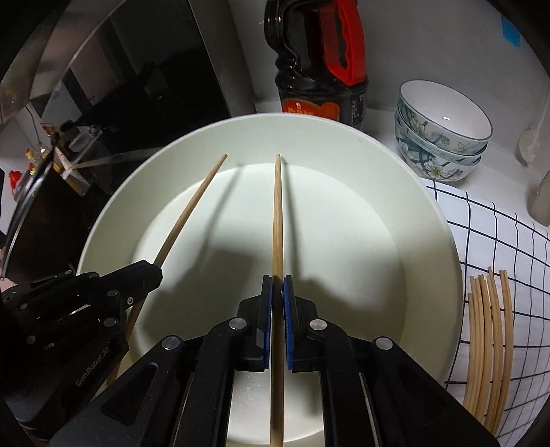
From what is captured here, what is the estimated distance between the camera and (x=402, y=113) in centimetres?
16.5

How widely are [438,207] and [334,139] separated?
0.101 m

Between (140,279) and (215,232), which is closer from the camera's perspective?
(140,279)

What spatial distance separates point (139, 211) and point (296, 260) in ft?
0.568

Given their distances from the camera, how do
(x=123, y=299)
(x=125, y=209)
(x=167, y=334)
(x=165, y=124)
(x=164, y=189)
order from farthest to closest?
1. (x=165, y=124)
2. (x=164, y=189)
3. (x=125, y=209)
4. (x=167, y=334)
5. (x=123, y=299)

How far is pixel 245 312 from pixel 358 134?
0.144 metres

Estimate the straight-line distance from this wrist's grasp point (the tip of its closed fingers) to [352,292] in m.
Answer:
0.056

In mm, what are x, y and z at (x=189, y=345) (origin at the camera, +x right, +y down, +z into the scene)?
(-34, 43, 70)

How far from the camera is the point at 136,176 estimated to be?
17.7cm

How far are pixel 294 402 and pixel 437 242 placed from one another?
0.138 meters

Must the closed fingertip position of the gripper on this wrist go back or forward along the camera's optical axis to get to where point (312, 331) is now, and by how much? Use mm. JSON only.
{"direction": "back", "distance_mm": 54}

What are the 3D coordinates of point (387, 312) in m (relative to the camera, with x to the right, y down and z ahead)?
(0.080, 0.056, 0.130)

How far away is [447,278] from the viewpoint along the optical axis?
87 mm

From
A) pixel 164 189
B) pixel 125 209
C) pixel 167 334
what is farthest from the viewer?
pixel 164 189

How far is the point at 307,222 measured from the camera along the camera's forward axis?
17.8cm

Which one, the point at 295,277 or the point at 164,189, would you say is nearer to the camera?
the point at 295,277

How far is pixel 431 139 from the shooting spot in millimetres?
145

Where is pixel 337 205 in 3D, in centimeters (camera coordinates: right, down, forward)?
(5.3, -2.6, 18.0)

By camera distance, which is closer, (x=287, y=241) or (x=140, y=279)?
(x=140, y=279)

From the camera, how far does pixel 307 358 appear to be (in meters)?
0.067

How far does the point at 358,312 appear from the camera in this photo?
136 mm

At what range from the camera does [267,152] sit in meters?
0.205

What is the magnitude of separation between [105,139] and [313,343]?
23.24 inches

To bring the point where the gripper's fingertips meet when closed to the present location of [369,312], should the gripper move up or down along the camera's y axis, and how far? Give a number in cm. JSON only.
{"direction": "down", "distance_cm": 1.8}

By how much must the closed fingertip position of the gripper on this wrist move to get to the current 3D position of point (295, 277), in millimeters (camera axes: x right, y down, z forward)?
(14, -5, 28)

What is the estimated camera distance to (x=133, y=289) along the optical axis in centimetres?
10.9

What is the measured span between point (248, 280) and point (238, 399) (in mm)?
94
